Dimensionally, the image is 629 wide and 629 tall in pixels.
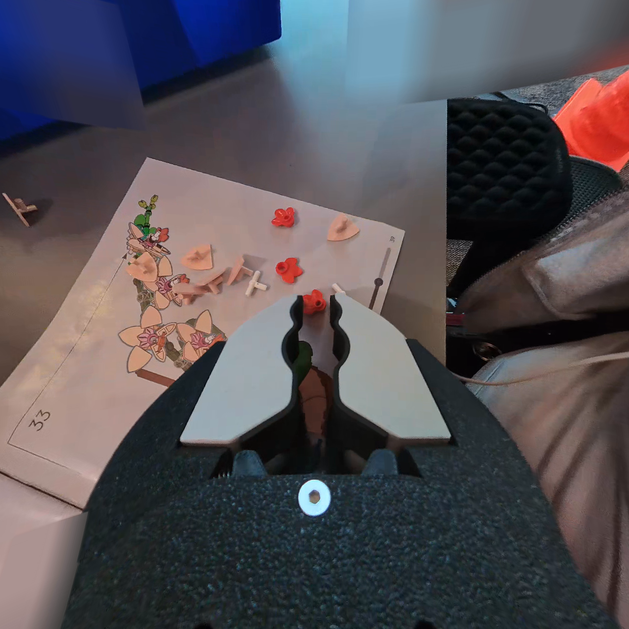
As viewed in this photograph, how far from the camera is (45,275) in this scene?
160mm

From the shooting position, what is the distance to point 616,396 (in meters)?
0.151

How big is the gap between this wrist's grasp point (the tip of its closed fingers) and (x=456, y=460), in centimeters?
10.0

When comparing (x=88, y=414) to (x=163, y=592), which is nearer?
(x=163, y=592)

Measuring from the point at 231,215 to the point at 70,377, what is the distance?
0.422 ft

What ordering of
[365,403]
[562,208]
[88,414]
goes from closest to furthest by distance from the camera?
[365,403] < [88,414] < [562,208]

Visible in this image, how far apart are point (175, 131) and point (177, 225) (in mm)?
72

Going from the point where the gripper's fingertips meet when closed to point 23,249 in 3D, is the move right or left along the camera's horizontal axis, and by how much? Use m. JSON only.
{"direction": "left", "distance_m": 0.181}

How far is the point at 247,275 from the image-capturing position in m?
0.157

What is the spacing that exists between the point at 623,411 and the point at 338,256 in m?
0.178

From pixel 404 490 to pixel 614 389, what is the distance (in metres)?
0.189

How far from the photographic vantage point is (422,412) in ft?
0.227

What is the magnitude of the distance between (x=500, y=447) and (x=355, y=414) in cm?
3.4

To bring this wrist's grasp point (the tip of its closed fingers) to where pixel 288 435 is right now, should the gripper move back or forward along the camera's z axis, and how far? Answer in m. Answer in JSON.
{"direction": "back", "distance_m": 0.070}

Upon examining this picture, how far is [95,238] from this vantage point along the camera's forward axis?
164mm

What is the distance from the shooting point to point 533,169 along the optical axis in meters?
0.208

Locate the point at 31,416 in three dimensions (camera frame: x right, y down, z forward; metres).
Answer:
(-0.151, 0.055, 0.141)

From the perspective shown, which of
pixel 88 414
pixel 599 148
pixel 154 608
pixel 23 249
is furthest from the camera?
pixel 599 148

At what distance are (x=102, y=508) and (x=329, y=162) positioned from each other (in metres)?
0.190

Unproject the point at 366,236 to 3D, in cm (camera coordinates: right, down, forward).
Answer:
(3.2, -4.7, 16.0)

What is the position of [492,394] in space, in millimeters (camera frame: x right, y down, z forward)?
(137, 61, 203)

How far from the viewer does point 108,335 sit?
0.493ft

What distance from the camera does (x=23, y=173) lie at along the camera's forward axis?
0.176 m

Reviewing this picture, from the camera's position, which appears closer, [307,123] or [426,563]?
[426,563]

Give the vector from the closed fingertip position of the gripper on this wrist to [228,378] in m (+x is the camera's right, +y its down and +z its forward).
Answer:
(-0.026, 0.028, -0.064)

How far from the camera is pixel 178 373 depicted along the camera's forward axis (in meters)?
0.145
